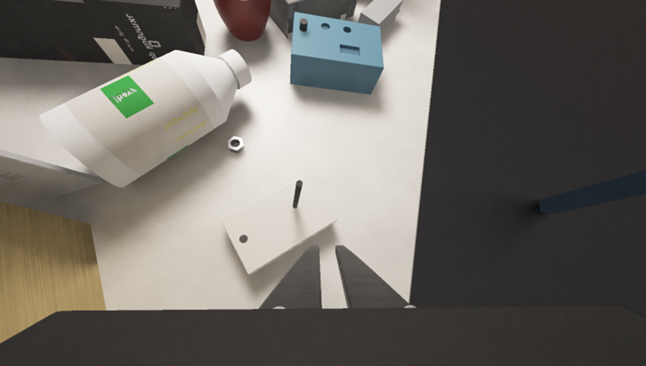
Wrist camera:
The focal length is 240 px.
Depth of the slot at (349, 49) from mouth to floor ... 0.004 metres
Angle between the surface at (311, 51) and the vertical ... 90°
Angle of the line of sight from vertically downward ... 22°
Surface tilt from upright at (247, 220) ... 90°
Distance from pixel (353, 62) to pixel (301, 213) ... 0.153 metres
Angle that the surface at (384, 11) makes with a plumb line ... 89°
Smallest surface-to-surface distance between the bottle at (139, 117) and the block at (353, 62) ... 0.042 metres
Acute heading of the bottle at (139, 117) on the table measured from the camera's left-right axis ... 45°
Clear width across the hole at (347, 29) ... 0.009 metres
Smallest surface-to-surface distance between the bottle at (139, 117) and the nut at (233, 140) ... 0.014 metres
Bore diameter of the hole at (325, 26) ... 0.009 metres
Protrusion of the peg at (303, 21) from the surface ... 0.008 metres
